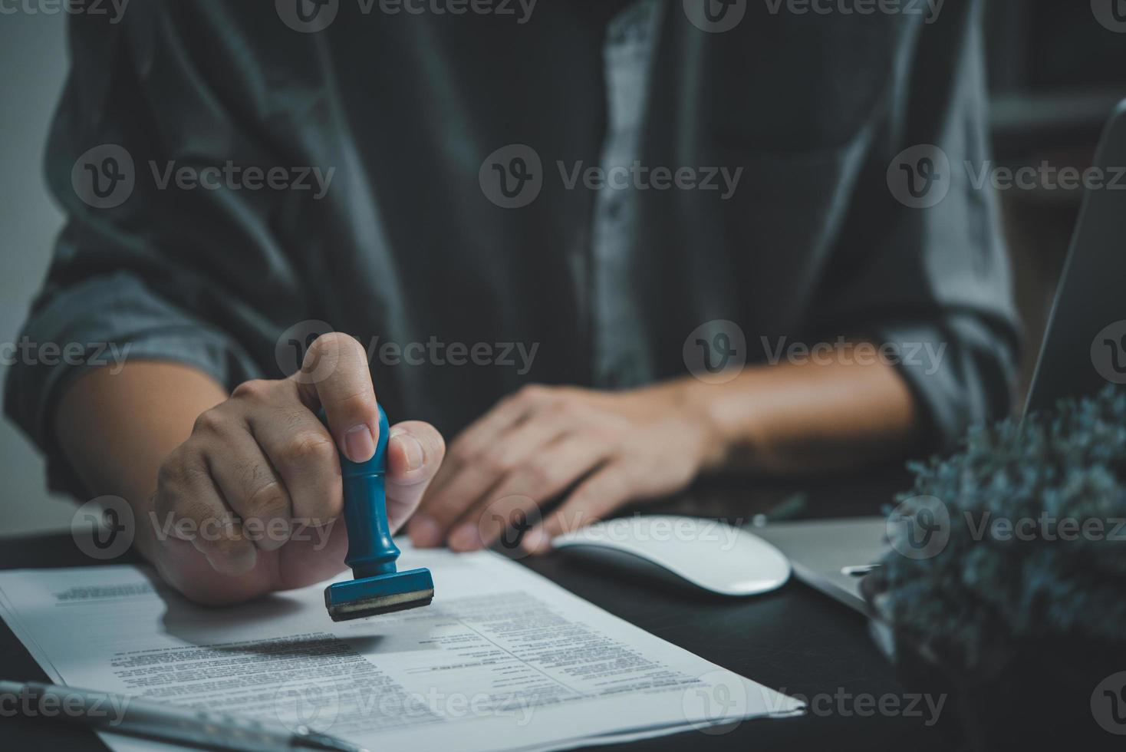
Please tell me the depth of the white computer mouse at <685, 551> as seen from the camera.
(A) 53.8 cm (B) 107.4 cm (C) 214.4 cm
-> A
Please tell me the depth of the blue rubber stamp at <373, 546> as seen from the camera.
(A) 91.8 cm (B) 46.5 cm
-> B
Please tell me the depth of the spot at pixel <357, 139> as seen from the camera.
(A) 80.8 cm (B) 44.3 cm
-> A
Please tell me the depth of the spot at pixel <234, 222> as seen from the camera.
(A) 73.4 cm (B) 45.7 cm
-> A
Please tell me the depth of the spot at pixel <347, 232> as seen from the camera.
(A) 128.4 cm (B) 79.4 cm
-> B
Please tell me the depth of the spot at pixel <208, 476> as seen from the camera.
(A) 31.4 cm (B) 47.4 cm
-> B
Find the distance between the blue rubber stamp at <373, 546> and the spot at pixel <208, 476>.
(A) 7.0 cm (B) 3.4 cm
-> A
